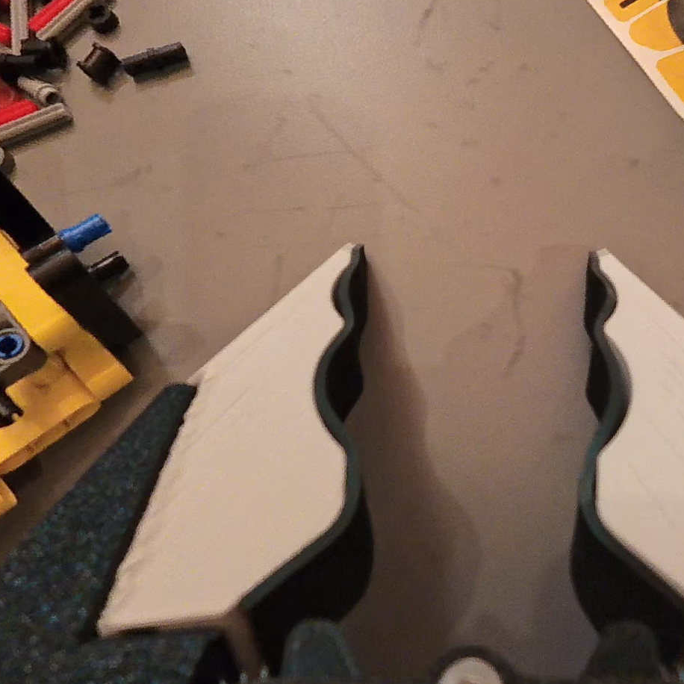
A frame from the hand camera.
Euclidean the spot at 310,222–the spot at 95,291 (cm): 5.3
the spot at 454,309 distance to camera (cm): 15.0
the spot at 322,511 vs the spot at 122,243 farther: spot at 122,243
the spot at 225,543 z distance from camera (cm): 7.5
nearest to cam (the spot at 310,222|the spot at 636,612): spot at 636,612
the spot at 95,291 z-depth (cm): 13.4
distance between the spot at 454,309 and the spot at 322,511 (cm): 8.5
